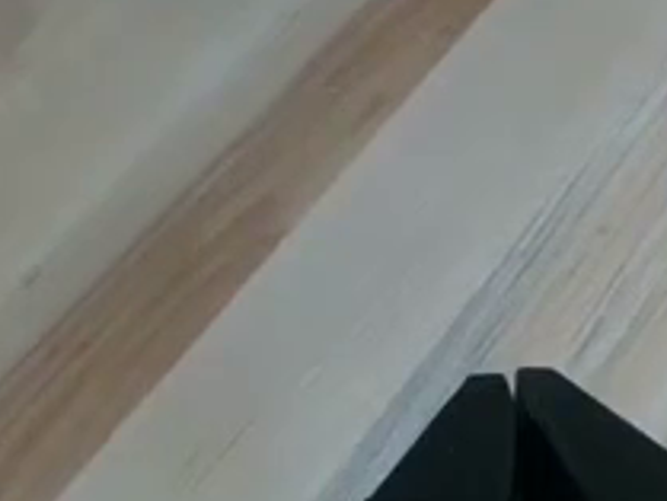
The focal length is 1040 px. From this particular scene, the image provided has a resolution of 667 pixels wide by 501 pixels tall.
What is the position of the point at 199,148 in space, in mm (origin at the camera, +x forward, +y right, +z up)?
(256, -32, 25)

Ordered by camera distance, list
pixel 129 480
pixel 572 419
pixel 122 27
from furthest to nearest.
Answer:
pixel 122 27 > pixel 129 480 > pixel 572 419

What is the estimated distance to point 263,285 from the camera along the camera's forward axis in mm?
238

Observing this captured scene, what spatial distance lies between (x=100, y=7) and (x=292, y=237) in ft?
0.288

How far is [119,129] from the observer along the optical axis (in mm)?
261

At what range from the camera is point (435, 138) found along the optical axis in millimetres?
247

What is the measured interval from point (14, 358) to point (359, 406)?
0.080 meters

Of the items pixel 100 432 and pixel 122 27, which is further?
pixel 122 27

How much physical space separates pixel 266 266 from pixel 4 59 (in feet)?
0.312

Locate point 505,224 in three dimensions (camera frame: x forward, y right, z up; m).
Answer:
(0.235, 0.040, 0.006)

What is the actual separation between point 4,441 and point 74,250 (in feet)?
0.152

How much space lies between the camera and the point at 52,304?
24.4 cm

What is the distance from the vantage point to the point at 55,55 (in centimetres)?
27.3

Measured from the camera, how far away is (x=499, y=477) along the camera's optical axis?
0.256 ft

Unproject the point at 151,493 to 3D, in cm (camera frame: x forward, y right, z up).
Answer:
(22.2, -3.8, -5.1)

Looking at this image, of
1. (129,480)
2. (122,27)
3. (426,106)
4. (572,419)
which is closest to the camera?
(572,419)

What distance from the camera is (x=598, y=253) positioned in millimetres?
229

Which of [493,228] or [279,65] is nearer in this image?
[493,228]

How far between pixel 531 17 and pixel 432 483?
20.1 cm

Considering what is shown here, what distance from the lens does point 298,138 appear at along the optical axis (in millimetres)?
253

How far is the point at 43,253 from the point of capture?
249 mm

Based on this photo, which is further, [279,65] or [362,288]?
[279,65]

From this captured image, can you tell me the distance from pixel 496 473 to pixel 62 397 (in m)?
0.172
